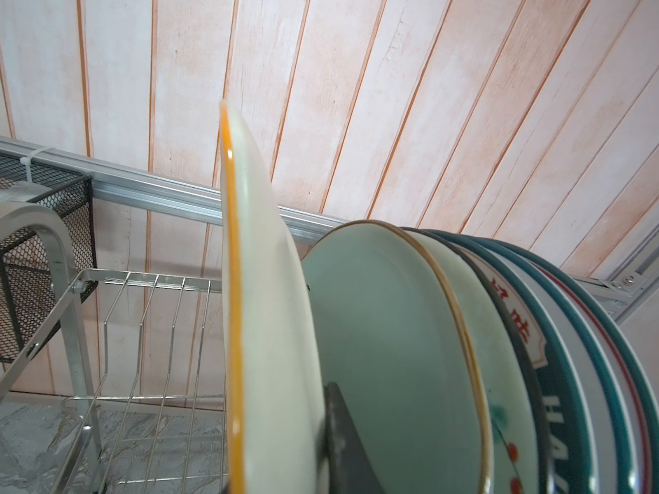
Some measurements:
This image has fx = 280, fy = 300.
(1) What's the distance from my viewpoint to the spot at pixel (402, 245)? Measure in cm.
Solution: 14.2
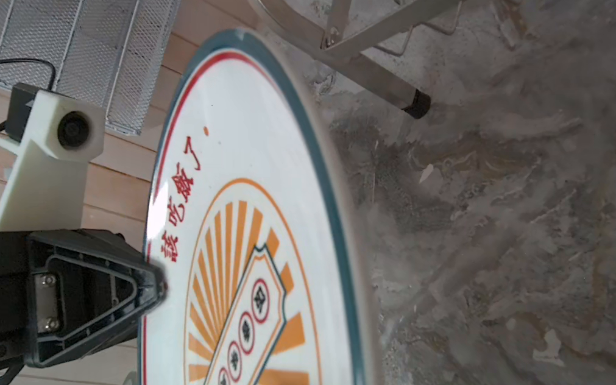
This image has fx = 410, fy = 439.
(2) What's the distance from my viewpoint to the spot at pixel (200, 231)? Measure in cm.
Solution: 16.2
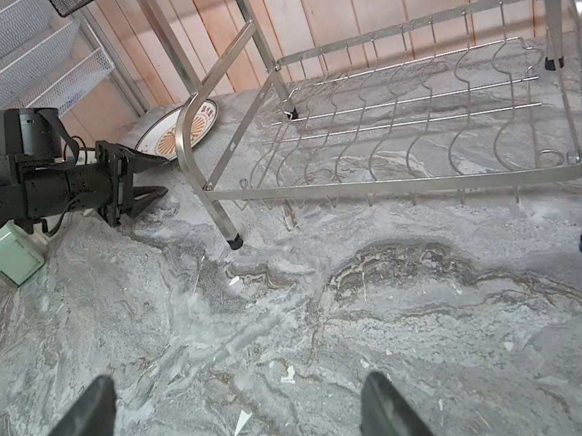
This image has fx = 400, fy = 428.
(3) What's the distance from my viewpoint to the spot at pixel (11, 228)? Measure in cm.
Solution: 54.7
